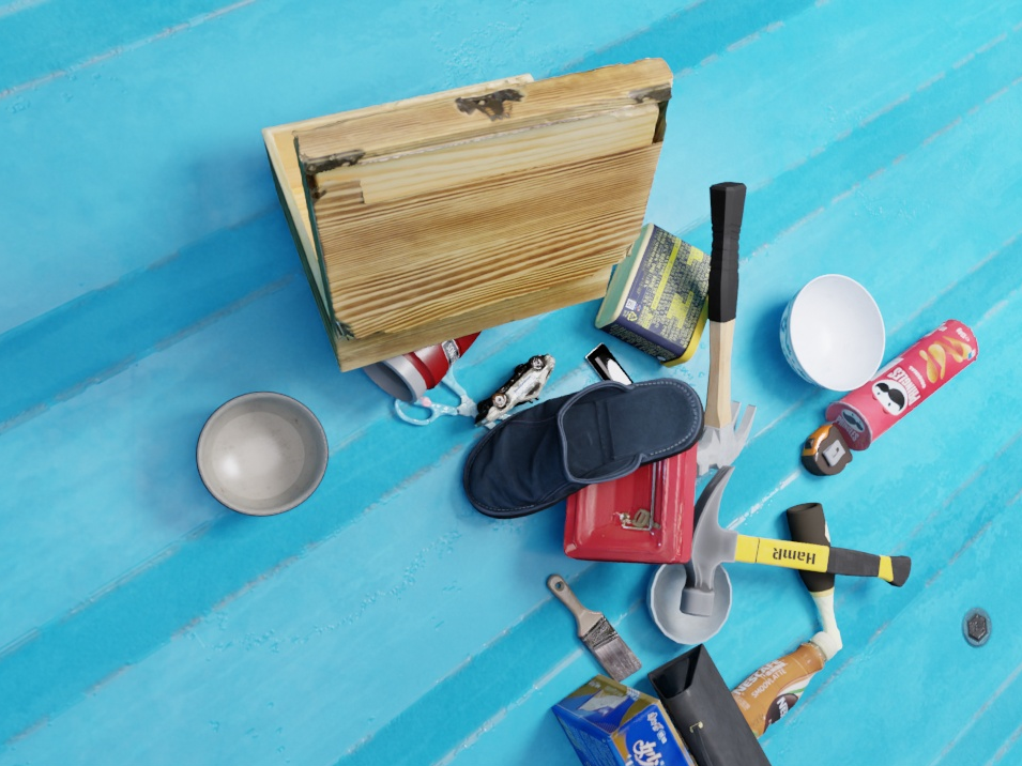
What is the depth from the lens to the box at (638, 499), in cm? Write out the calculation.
Opposite edges: (566, 505), (694, 505)
Actual span across the view ≈ 13.8 cm
Span in the image = 694 − 566 = 128 px
Focal length ≈ 980 px
Depth = focal length × actual span ÷ span in the image = 980 × 13.8 ÷ 128 = 105.7 cm
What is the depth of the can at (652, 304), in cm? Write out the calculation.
Opposite edges: (691, 244), (634, 347)
Actual span across the view ≈ 13.6 cm
Span in the image = √((691 − 634)² + (347 − 244)²) = 118 px
Depth = focal length × actual span ÷ span in the image = 980 × 13.6 ÷ 118 = 112.9 cm
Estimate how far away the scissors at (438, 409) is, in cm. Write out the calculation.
Opposite edges: (402, 420), (464, 388)
Actual span across the view ≈ 7.6 cm
Span in the image = √((464 − 402)² + (420 − 388)²) = 70 px
Depth = focal length × actual span ÷ span in the image = 980 × 7.6 ÷ 70 = 106.4 cm
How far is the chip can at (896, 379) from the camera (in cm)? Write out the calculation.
Opposite edges: (840, 432), (969, 327)
Actual span across the view ≈ 21.8 cm
Span in the image = √((969 − 840)² + (432 − 327)²) = 166 px
Depth = focal length × actual span ÷ span in the image = 980 × 21.8 ÷ 166 = 128.7 cm
